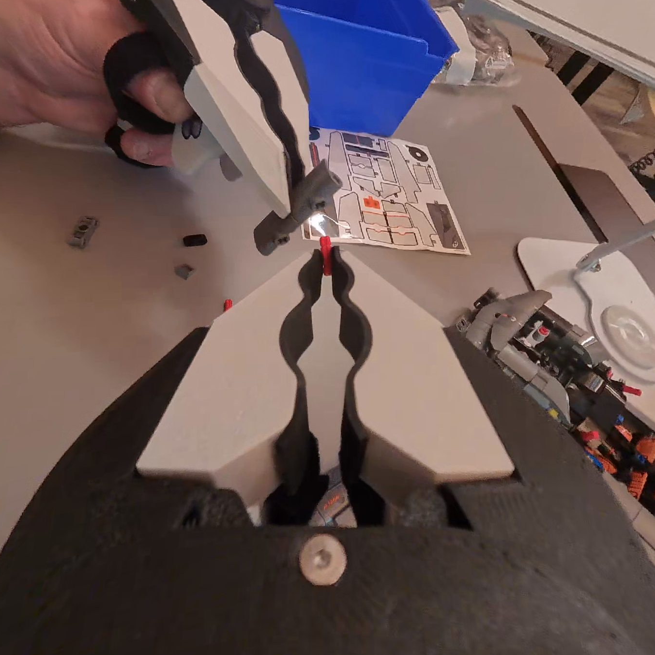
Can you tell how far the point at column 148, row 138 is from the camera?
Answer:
20.0 centimeters
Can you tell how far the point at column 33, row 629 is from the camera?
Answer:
4.7 centimeters
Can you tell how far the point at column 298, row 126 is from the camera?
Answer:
16.9 centimeters
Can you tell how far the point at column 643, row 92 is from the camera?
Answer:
23.0 centimeters
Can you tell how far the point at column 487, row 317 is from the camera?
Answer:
28.1 centimeters
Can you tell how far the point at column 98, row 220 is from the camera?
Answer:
24.4 centimeters
